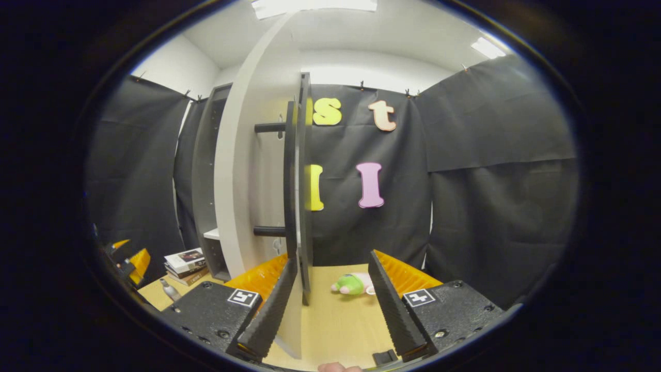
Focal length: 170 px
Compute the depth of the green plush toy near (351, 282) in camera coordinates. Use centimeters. 50.1 cm
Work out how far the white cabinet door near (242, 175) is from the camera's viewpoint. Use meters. 0.103 m
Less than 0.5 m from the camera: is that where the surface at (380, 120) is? no
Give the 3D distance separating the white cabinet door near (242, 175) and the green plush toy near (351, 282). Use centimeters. 57.2 cm
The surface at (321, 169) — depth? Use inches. 36.7 in
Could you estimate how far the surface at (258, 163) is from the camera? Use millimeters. 134 mm
